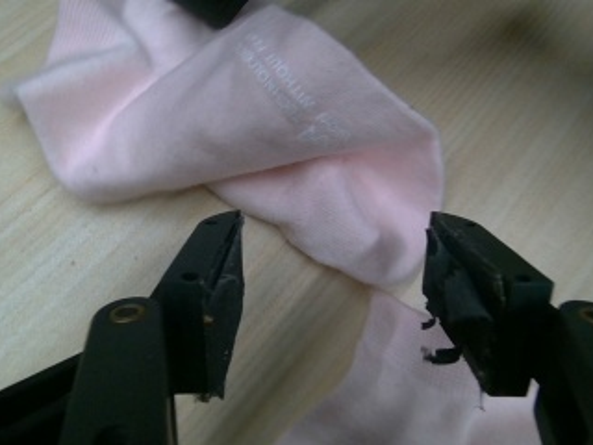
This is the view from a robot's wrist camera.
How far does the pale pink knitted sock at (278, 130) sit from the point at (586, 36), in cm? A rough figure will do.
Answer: about 16 centimetres
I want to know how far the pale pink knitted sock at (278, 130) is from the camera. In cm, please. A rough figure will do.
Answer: about 10 centimetres
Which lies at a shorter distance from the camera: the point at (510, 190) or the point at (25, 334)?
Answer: the point at (25, 334)
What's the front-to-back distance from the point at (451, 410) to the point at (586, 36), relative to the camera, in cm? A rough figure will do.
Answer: about 6 centimetres
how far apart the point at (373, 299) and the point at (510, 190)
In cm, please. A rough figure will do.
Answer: about 7 centimetres
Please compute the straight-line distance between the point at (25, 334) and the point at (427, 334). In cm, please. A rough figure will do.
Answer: about 11 centimetres
